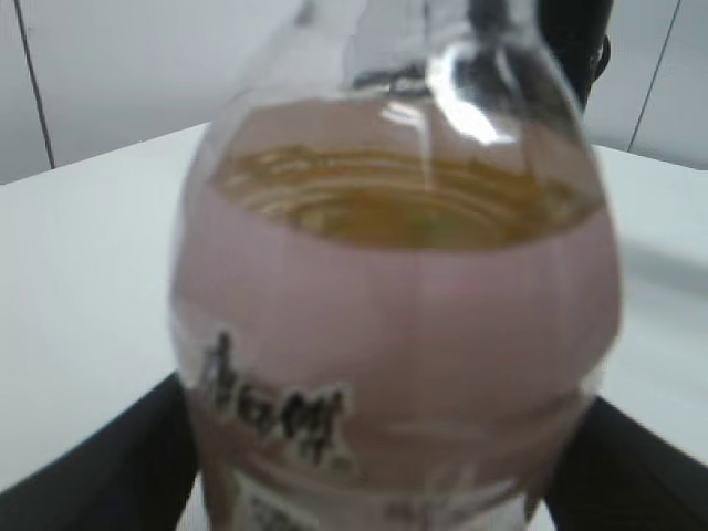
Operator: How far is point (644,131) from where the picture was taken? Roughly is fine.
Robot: Looks like 51 cm.
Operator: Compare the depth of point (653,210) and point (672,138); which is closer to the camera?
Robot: Point (653,210), it seems.
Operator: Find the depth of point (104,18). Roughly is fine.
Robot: Roughly 42 cm.
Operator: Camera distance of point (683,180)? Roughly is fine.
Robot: Point (683,180) sits about 45 cm away.
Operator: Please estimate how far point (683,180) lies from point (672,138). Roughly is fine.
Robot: They're about 7 cm apart.
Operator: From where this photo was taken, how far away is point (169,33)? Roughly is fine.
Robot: 46 cm, roughly.
